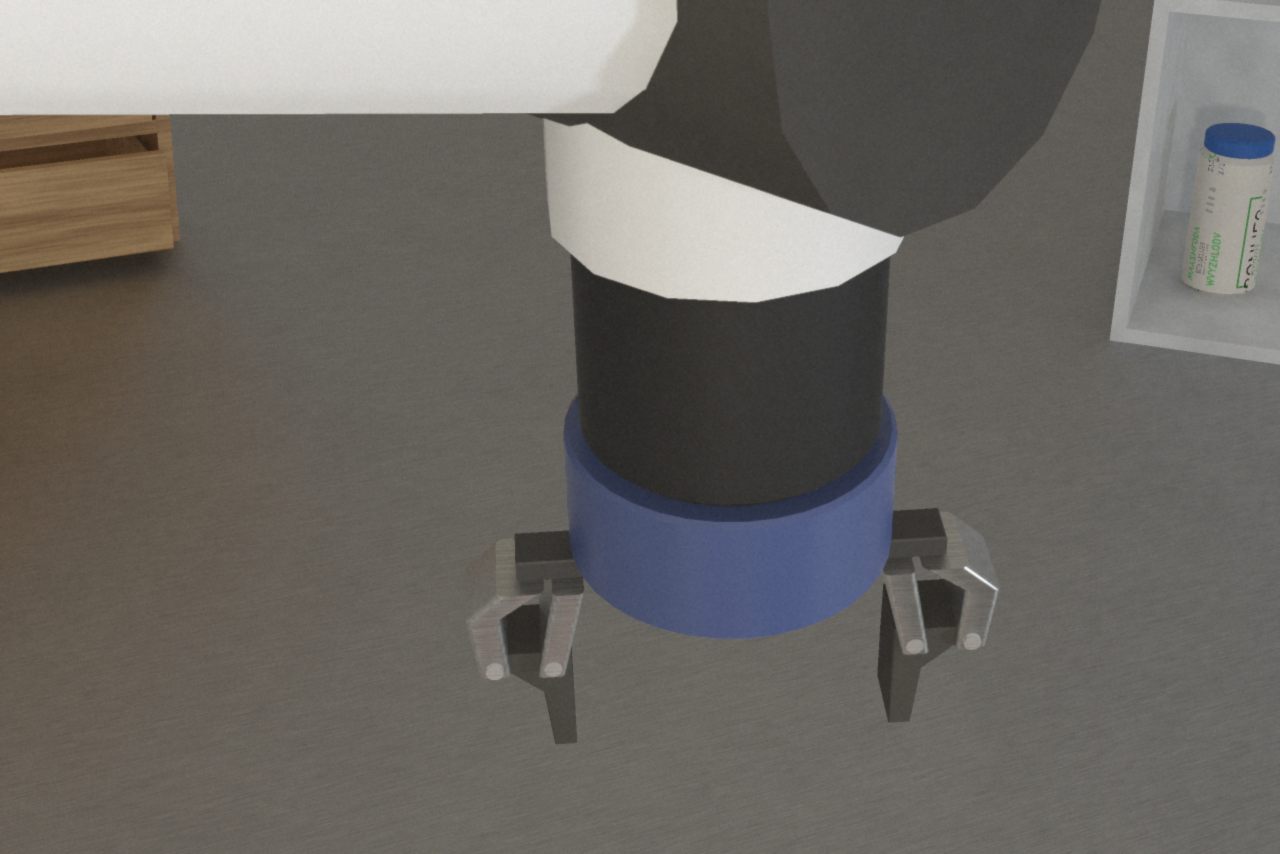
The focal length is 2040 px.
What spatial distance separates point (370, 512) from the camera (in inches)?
55.51

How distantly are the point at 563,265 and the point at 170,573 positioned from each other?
2.010 feet

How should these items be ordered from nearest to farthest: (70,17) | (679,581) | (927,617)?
(70,17)
(679,581)
(927,617)

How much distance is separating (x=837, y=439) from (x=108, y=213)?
1.423 metres

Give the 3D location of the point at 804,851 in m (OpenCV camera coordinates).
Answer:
(0.087, 0.225, 1.080)

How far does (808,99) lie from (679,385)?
100mm

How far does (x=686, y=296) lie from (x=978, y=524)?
3.327ft

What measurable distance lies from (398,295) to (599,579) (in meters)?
1.297

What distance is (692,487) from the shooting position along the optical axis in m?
0.464

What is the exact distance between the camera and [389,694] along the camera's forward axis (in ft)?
3.958

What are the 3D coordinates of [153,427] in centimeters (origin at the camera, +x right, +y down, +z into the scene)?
(-36.4, 0.0, 152.3)

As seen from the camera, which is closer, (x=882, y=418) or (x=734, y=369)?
(x=734, y=369)

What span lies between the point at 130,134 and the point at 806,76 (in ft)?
5.070

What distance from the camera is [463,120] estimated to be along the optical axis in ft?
7.298

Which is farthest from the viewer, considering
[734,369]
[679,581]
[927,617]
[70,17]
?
[927,617]

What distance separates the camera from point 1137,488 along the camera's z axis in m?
1.467

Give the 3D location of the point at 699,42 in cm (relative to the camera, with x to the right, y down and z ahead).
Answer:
(1.1, -6.9, 36.5)

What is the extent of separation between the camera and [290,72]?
325 millimetres

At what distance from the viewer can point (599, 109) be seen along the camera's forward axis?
39.6 centimetres

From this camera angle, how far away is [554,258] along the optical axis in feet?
6.086

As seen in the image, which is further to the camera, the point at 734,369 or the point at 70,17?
the point at 734,369

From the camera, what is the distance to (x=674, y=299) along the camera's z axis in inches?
17.16
